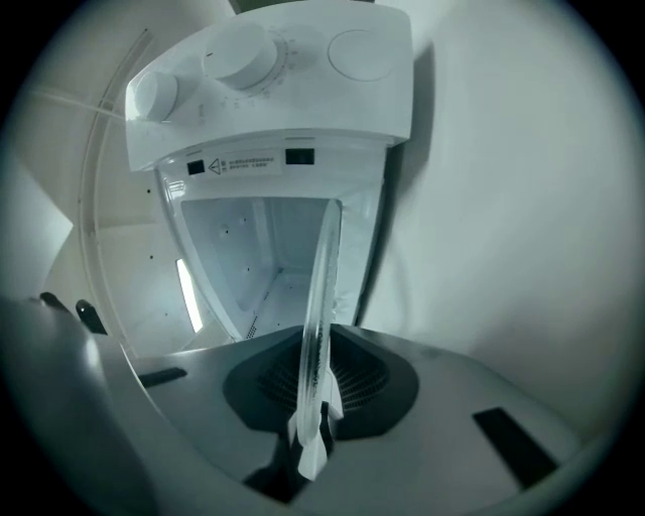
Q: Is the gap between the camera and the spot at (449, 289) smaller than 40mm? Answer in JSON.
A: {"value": false}
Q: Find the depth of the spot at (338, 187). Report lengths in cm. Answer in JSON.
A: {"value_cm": 11.4}
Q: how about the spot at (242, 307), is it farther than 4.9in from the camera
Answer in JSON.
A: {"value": true}
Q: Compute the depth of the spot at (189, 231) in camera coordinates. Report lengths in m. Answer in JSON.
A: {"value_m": 0.144}
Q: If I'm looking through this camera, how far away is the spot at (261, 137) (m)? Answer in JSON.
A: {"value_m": 0.088}
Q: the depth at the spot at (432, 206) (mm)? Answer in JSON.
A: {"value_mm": 77}
